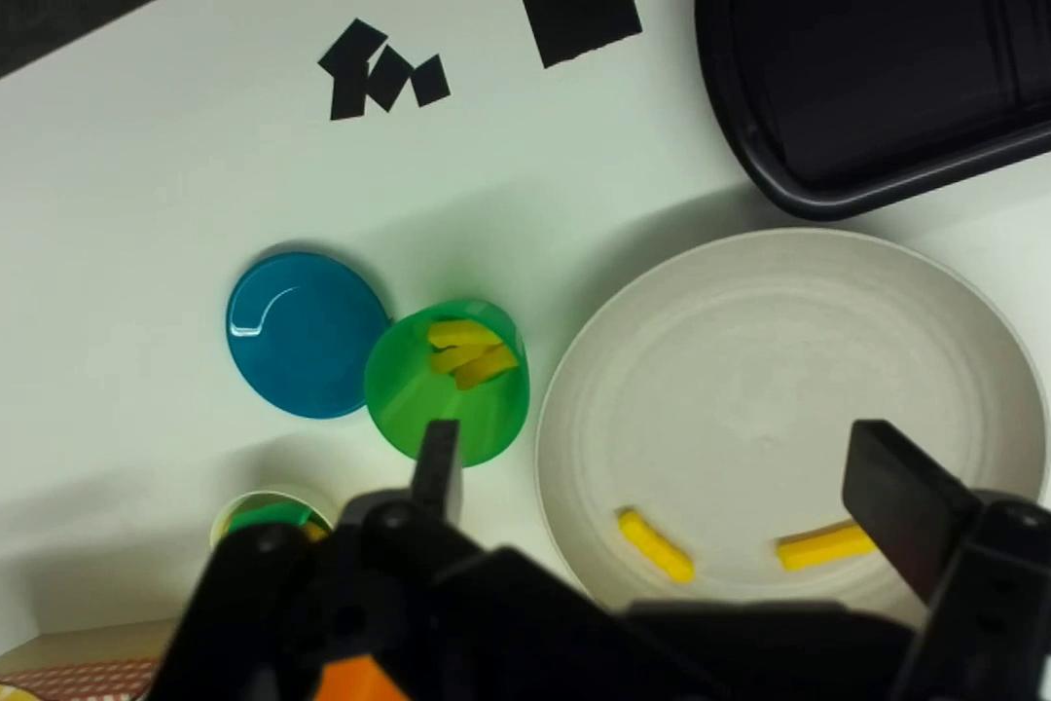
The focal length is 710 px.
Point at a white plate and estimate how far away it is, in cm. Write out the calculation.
Position in the image: (763, 331)
Edges: (543, 406), (1047, 438)
Apparent span = √((1047 - 543)² + (438 - 406)²) = 505 px
True span ≈ 24.6 cm
Depth = focal length · true span / apparent span = 710 · 24.6 / 505 = 34.6 cm
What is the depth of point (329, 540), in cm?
11.8
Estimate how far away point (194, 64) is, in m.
0.37
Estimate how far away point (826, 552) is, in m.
0.39
